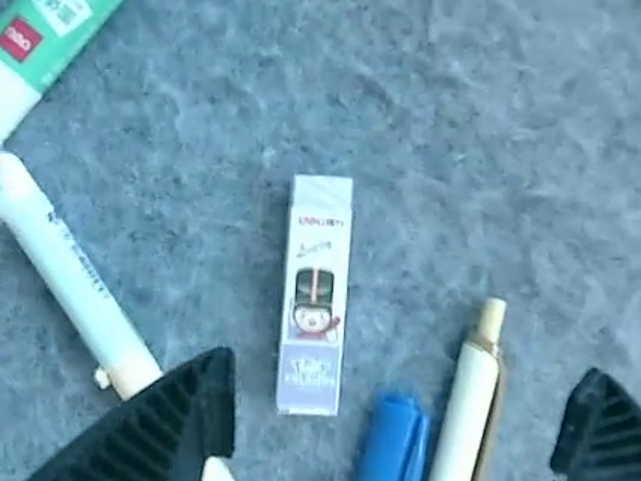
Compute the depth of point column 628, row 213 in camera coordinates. 19.6 cm
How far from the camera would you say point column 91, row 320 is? 17.3 cm
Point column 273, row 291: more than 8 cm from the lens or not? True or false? true
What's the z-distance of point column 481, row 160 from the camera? 19.3 cm
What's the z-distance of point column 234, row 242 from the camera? 18.7 cm
